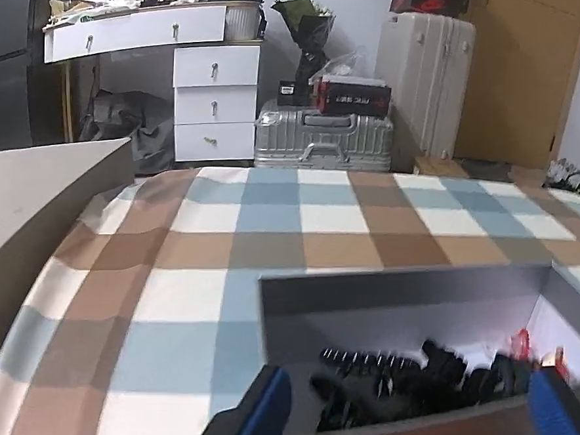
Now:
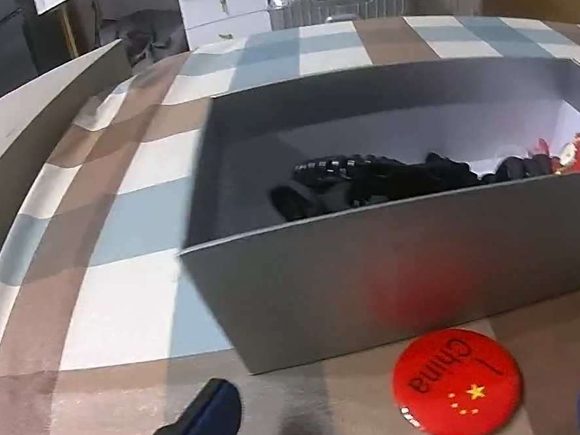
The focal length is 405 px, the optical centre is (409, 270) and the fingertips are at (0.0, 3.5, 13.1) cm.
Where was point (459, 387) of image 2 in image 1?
out of view
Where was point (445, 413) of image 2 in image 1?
out of view
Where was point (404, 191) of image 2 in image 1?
[422, 405]
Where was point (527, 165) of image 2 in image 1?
[515, 368]
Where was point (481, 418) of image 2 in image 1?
out of view
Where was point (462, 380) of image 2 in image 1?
out of view
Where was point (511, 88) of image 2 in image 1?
[500, 289]
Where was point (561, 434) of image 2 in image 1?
out of view
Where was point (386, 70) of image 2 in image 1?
[400, 275]
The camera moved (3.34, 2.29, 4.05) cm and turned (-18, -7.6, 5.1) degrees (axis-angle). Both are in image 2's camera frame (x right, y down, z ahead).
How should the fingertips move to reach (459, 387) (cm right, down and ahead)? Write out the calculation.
Match in image 1: out of view, so can't triangulate
Depth by eye ~ 12.7 cm
Right of the camera = (x - centre x) * depth / focal length = (459 - 409) * 12.7 / 405 = 1.6 cm
Down from the camera = (y - centre y) * depth / focal length = (387 - 270) * 12.7 / 405 = 3.7 cm
Offset = (right, down, depth) - fingertips = (1.6, 3.7, 12.7) - (0.0, 3.5, 13.1) = (1.6, 0.2, -0.4) cm
Would closing now pinch that exact spot? yes
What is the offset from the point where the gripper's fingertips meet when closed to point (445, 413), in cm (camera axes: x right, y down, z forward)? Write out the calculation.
Match in image 1: out of view, so can't triangulate
Depth by eye ~ 12.2 cm
Right of the camera ~ 1.1 cm
Down from the camera ~ 4.5 cm
Offset = (right, down, depth) - fingertips = (1.1, 4.5, 12.2) - (0.0, 3.5, 13.1) = (1.1, 1.0, -0.9) cm
Would closing now pinch that exact spot? yes
